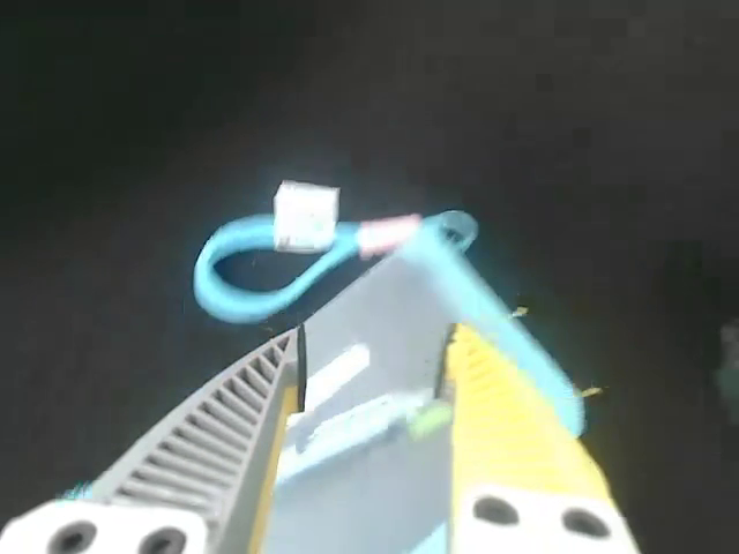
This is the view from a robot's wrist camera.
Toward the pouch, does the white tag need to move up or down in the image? down
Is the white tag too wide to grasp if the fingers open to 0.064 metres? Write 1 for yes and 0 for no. 0
